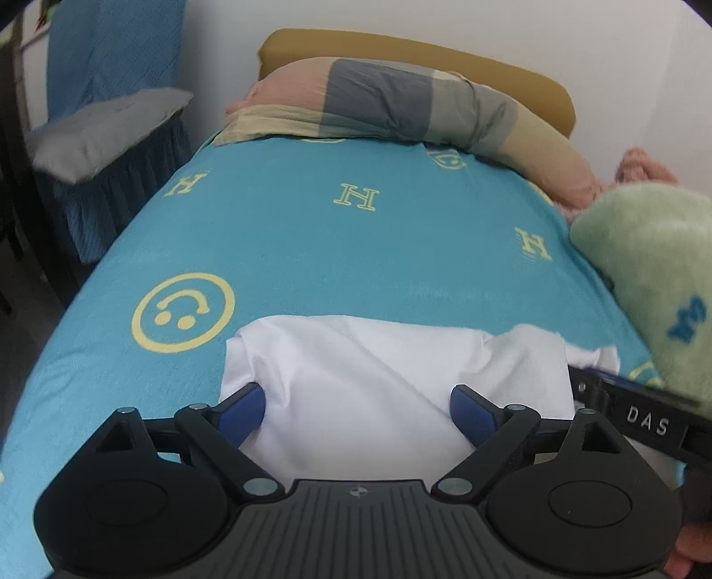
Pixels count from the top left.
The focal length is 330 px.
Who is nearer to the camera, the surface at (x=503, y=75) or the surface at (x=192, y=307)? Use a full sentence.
Between the surface at (x=503, y=75) and the surface at (x=192, y=307), the one more in the foreground is the surface at (x=192, y=307).
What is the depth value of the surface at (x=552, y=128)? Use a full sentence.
The z-distance from the camera to the surface at (x=552, y=128) is 477 mm.
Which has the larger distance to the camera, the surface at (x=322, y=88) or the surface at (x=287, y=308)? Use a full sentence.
Ranking the surface at (x=322, y=88) and the surface at (x=287, y=308) by depth, the farther comes out as the surface at (x=322, y=88).
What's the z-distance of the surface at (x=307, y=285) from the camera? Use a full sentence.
The distance from the camera to the surface at (x=307, y=285) is 241 mm.
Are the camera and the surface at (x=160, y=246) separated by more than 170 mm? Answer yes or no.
yes
